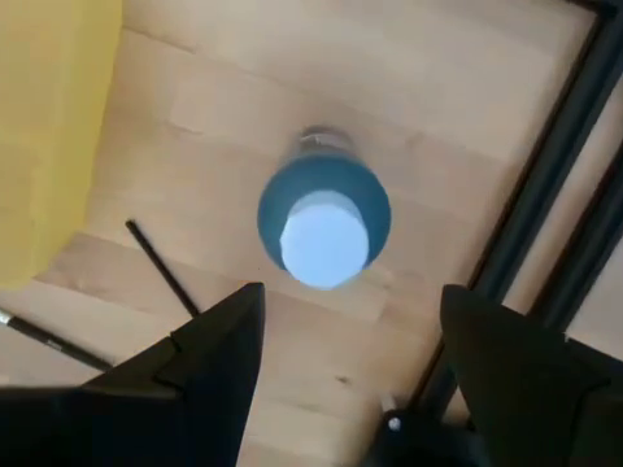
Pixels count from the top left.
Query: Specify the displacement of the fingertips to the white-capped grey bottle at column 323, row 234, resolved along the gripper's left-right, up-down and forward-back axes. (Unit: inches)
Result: 0.4 inches to the left, 0.4 inches up, 0.9 inches forward
